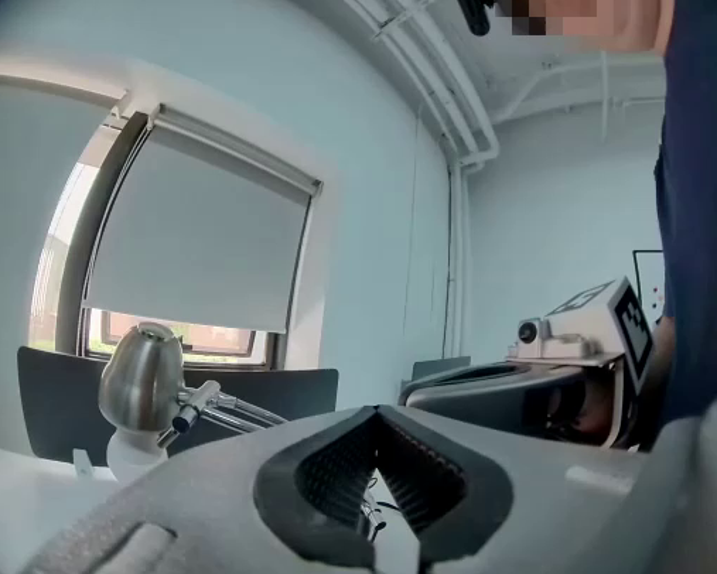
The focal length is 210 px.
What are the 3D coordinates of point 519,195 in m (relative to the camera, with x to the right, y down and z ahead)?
(1.324, -0.796, 1.439)

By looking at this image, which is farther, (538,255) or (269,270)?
(538,255)

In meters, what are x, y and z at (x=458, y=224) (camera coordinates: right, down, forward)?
(0.784, -0.511, 1.553)

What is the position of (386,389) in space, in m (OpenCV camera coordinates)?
(0.129, 0.488, 0.939)

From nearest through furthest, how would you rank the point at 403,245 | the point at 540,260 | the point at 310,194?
the point at 310,194 < the point at 403,245 < the point at 540,260

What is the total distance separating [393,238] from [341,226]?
340 millimetres

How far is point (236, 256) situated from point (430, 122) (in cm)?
176.9

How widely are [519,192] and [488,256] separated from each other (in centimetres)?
64.2

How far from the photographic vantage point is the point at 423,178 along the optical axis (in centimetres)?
135.7

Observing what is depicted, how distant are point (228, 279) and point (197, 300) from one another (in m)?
0.13

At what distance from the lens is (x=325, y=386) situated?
1.998 ft

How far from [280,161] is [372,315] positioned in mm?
763

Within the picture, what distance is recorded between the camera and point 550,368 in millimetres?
86

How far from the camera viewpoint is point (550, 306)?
45.21 inches

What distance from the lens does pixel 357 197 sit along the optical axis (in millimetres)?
904

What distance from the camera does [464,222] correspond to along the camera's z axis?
1.61 metres

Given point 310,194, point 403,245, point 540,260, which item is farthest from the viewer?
point 540,260

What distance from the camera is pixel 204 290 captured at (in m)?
0.64

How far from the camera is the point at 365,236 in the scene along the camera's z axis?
0.92 meters

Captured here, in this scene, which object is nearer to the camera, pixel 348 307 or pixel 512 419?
pixel 512 419

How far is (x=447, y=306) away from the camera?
1457 millimetres

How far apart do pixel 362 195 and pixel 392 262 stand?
343mm

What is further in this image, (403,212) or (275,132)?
(403,212)
